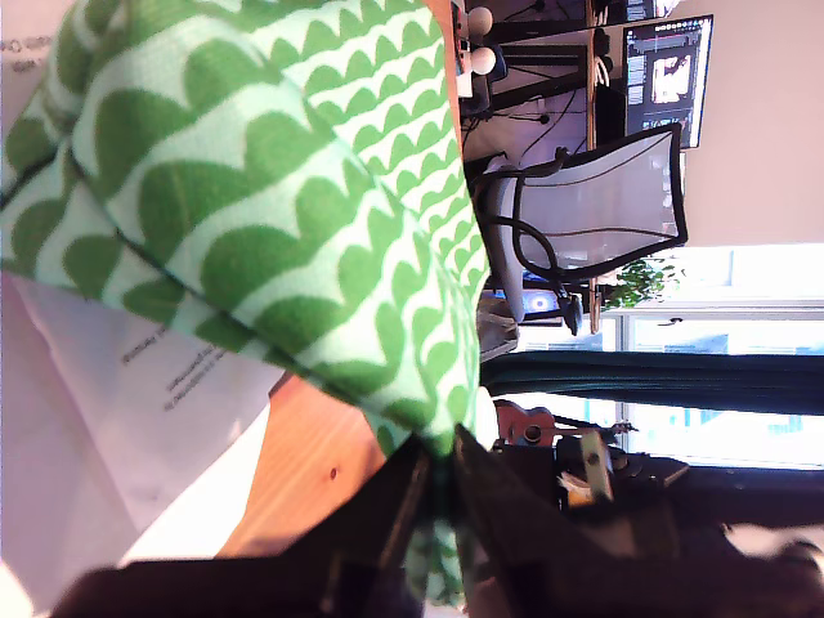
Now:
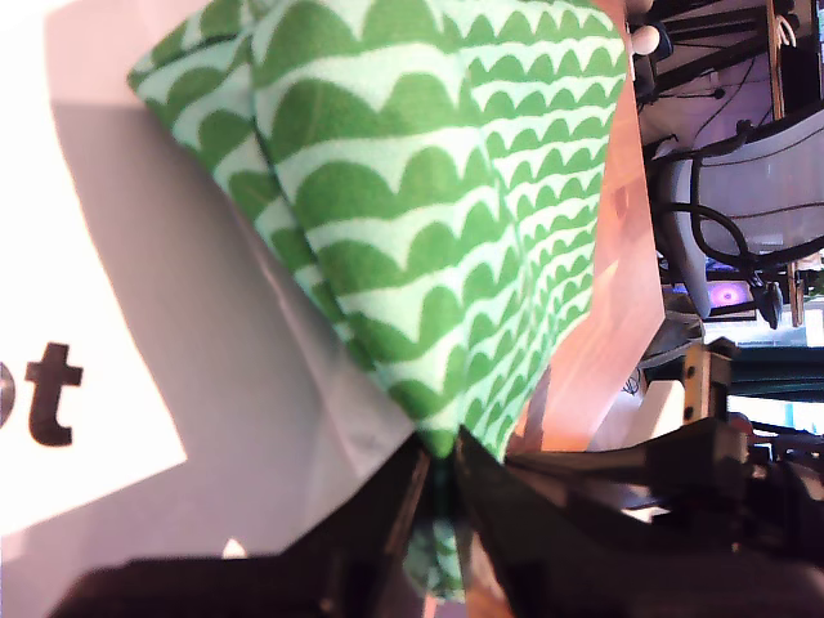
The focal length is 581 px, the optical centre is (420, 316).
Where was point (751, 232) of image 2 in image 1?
[561, 248]
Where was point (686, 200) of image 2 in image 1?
[509, 215]
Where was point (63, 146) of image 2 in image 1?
out of view
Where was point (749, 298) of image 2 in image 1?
[556, 306]
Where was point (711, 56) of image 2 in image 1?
[540, 83]
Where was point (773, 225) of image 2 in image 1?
[579, 244]
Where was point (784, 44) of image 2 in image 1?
[600, 83]
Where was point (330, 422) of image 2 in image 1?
[102, 473]
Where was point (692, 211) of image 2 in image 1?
[513, 226]
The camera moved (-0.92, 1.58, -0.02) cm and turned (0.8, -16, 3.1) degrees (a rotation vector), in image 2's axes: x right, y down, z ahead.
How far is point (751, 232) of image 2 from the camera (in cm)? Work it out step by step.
Match in image 1: (561, 248)
Lens distortion: small
Corrected for the turn = (561, 248) rotated by (-0.8, 16, -3.1) degrees = (746, 236)
Disparity in x = 746 - 751 = -5 px, too small to triangulate
Depth by eye ≈ 195.4 cm
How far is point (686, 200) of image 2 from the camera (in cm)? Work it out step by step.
Match in image 1: (509, 215)
Lens distortion: small
Corrected for the turn = (509, 215) rotated by (-0.8, 16, -3.1) degrees = (681, 205)
Disparity in x = 681 - 686 = -5 px, too small to triangulate
Depth by eye ≈ 190.7 cm
